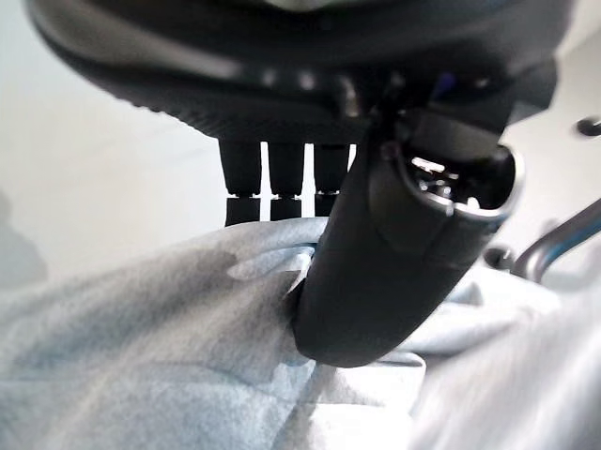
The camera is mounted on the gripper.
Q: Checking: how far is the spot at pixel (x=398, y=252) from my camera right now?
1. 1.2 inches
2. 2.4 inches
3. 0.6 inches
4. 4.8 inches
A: 2.
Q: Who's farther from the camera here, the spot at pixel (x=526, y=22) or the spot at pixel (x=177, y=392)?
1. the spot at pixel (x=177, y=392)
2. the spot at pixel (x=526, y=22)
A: 1.
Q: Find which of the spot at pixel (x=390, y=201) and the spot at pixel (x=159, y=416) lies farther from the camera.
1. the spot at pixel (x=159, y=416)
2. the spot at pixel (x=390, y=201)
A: 1.
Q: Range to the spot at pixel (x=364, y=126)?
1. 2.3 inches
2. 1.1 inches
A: 1.
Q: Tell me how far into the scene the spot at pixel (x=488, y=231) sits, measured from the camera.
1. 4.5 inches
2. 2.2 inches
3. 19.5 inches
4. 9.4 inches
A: 2.
